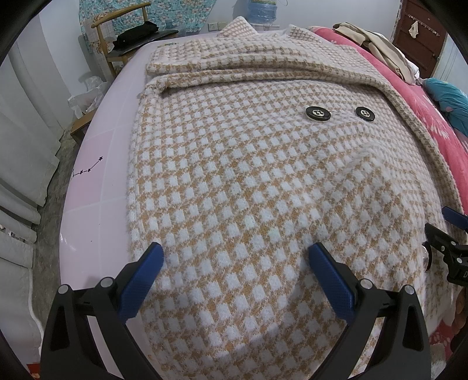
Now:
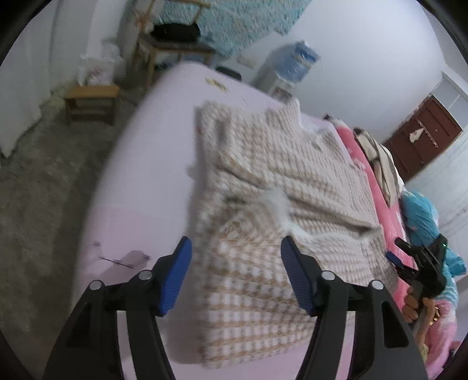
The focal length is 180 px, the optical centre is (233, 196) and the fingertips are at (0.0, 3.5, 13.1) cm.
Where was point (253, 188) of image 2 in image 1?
[183, 73]
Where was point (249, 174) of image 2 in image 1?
[177, 66]
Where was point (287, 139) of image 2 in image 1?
[228, 39]
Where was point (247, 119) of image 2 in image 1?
[180, 43]
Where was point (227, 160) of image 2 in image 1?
[152, 67]
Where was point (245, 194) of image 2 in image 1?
[175, 79]
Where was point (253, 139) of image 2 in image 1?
[185, 50]
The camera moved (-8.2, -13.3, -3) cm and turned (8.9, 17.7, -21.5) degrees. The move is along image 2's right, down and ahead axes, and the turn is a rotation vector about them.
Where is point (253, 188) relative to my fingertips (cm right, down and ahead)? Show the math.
In image 1: (183, 73)
Lens distortion: too large to triangulate
Estimated depth ≈ 20.0 cm
Right of the camera = (x − centre x) × depth / focal length = (253 − 233) × 20.0 / 180 = 2.2 cm
Down from the camera = (y − centre y) × depth / focal length = (188 − 196) × 20.0 / 180 = -0.9 cm
Offset = (right, down, depth) − fingertips = (2.2, -0.9, 20.0) − (0.0, 3.5, 13.1) = (2.2, -4.4, 6.9) cm
Between the fingers? no
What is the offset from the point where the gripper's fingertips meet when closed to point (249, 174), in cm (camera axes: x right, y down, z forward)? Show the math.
In image 1: (177, 66)
Lens distortion: too large to triangulate
Estimated depth ≈ 20.3 cm
Right of the camera = (x − centre x) × depth / focal length = (249 − 233) × 20.3 / 180 = 1.8 cm
Down from the camera = (y − centre y) × depth / focal length = (174 − 196) × 20.3 / 180 = -2.5 cm
Offset = (right, down, depth) − fingertips = (1.8, -2.5, 20.3) − (0.0, 3.5, 13.1) = (1.8, -6.0, 7.2) cm
Between the fingers? no
